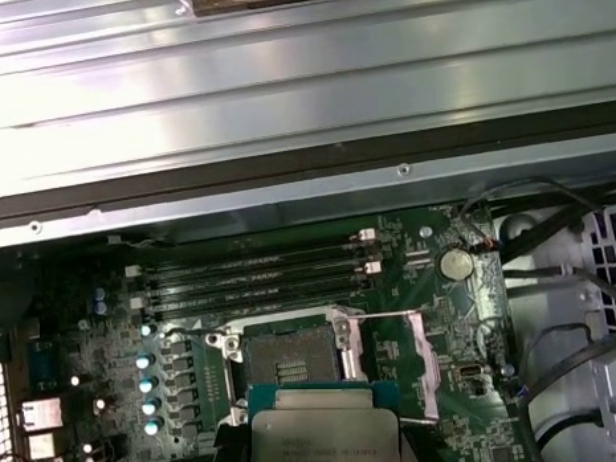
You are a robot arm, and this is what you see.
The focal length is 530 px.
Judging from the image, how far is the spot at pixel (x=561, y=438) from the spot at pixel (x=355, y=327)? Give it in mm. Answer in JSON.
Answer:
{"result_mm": 154}
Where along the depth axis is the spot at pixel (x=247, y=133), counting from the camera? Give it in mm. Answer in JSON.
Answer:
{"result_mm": 363}
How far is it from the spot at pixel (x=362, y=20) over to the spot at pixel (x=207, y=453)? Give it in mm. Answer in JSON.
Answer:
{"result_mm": 309}
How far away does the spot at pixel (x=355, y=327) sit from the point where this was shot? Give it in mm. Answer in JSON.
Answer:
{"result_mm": 325}
